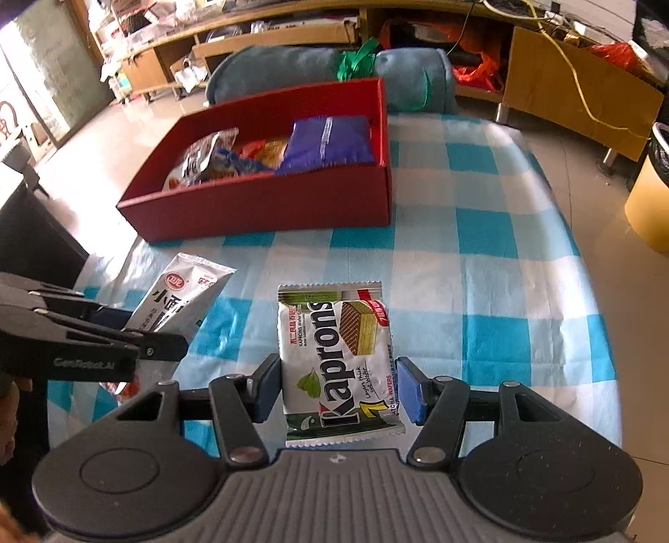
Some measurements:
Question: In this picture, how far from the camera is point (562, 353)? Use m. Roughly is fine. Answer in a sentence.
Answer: Point (562, 353) has a depth from the camera of 0.19 m.

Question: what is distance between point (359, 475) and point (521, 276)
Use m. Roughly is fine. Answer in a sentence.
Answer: Between point (359, 475) and point (521, 276), the distance is 0.24 m.

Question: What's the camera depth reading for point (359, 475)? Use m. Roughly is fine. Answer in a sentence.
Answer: Seen from the camera, point (359, 475) lies at a depth of 0.05 m.

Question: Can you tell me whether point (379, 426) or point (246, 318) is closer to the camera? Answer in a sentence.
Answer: Of point (379, 426) and point (246, 318), the lower depth value goes to point (379, 426).

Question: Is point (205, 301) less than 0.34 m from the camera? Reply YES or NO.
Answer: YES

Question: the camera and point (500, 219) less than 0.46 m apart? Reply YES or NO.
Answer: YES

